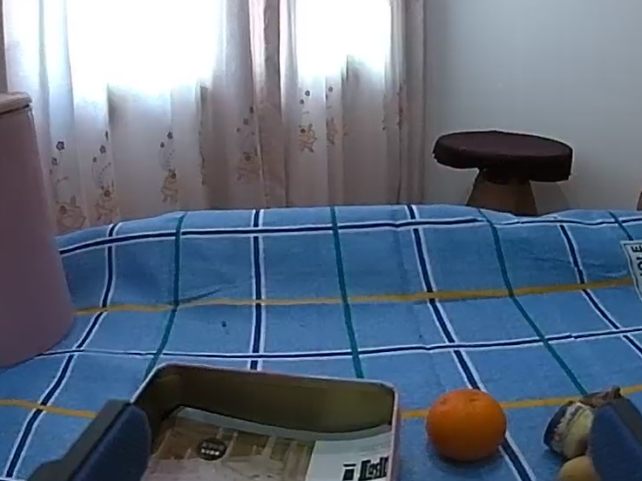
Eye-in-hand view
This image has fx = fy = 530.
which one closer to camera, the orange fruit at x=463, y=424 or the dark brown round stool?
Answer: The orange fruit is closer to the camera.
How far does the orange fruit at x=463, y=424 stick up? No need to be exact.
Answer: It's 3 centimeters tall.
